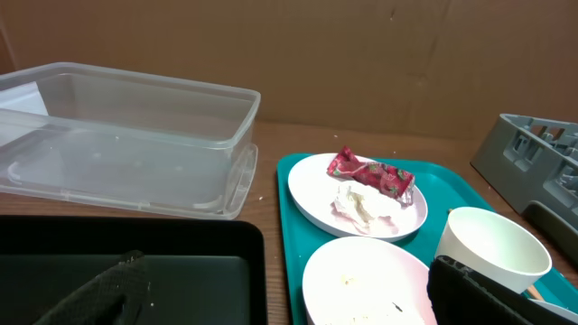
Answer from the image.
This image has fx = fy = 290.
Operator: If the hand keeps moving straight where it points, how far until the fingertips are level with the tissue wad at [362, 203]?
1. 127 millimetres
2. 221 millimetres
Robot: 2.
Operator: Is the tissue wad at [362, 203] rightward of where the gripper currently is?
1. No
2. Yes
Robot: 2.
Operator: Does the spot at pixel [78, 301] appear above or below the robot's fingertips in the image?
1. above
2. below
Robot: 2.
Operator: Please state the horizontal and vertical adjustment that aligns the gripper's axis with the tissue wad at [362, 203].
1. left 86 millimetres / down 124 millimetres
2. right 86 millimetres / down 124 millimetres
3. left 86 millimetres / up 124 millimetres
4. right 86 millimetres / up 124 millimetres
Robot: 2.
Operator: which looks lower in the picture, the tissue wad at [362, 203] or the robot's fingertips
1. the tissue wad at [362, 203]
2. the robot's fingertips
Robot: 2.
